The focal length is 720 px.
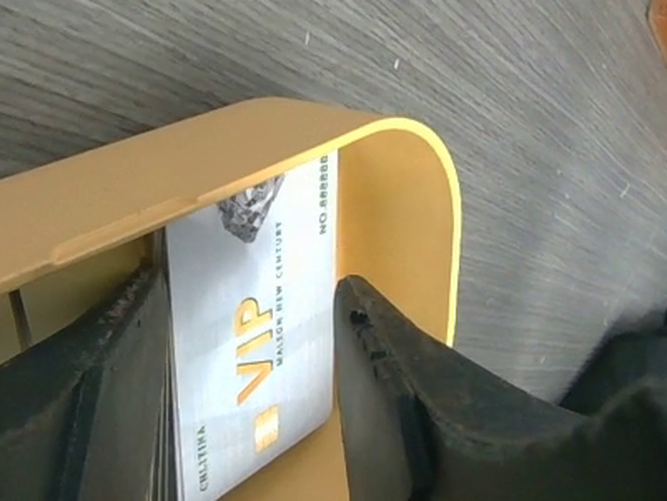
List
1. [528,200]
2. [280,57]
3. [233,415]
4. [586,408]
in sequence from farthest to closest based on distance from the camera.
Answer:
1. [586,408]
2. [528,200]
3. [280,57]
4. [233,415]

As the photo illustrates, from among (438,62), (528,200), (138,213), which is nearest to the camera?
(138,213)

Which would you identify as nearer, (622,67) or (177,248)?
(177,248)

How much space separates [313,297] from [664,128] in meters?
0.365

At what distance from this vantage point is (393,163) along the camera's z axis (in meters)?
0.162

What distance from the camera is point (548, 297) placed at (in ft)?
1.232

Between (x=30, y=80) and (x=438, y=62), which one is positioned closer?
(x=30, y=80)

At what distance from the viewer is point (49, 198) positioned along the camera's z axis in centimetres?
10.9

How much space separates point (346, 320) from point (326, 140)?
0.106ft

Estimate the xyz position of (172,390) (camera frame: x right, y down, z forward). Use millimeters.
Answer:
(-32, 28, 143)

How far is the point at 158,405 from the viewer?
0.450 feet

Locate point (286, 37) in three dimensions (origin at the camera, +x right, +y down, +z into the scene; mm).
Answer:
(-12, -53, 177)

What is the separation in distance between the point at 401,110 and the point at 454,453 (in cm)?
17.7

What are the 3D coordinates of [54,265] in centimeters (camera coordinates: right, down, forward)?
(-3.6, 0.2, 9.0)

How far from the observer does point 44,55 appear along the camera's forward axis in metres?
0.128

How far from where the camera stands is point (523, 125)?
0.976 ft

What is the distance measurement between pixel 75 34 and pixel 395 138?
0.226 ft

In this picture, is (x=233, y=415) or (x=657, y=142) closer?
(x=233, y=415)

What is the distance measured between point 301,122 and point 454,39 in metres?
0.119

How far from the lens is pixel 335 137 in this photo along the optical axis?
12.9cm

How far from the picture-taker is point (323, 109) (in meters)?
0.147

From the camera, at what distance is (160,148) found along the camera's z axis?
127 millimetres

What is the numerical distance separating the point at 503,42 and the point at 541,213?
99 mm
